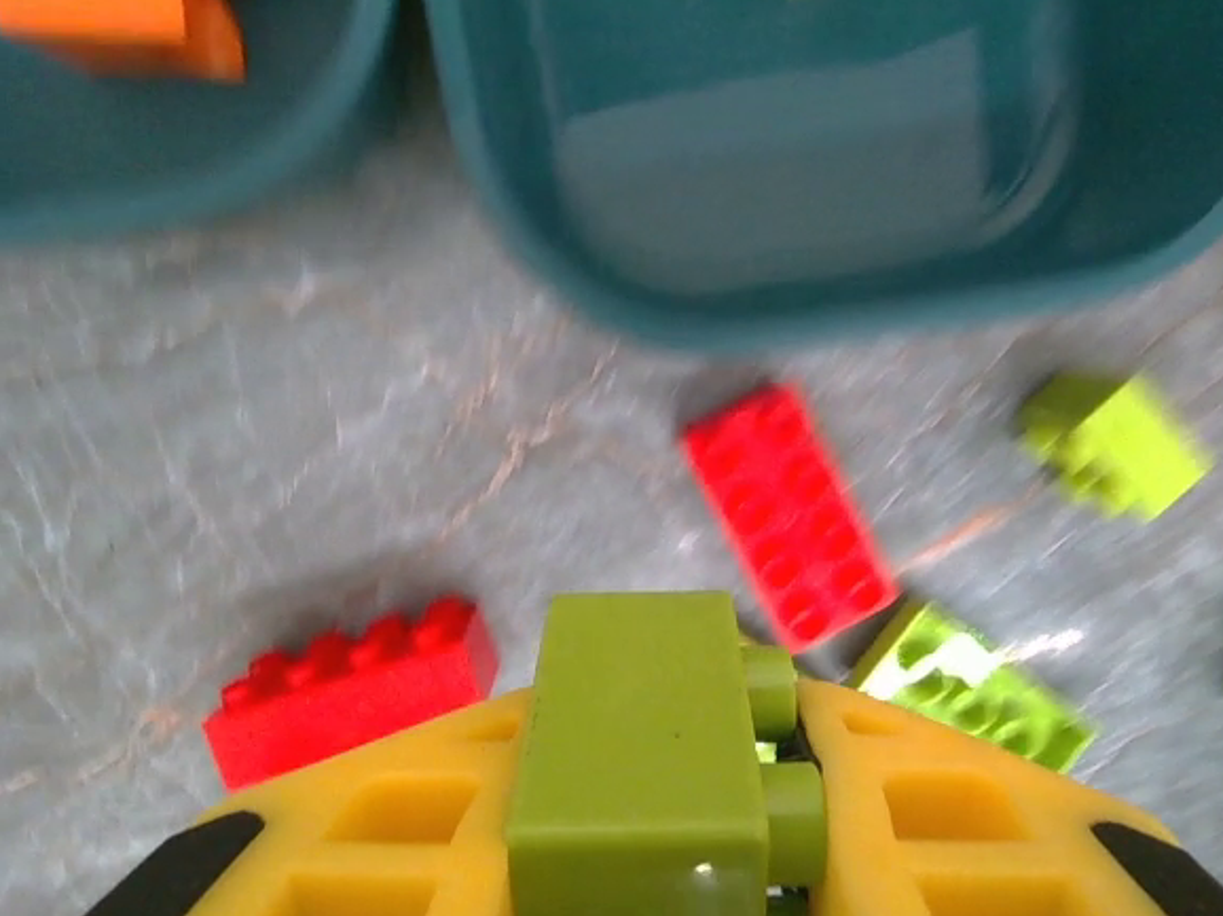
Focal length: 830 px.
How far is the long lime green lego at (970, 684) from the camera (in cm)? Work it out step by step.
True size ~ 6.7 cm
Opposite edges: (879, 639), (1089, 744)
Size in pixels = sqrt((1089 - 879)**2 + (744 - 639)**2) = 235 px
Distance from the camera = focal length * true size / size in pixels = 830 * 6.7 / 235 = 23.7 cm
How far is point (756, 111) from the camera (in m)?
0.213
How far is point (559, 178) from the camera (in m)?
0.211
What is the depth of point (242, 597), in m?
0.221
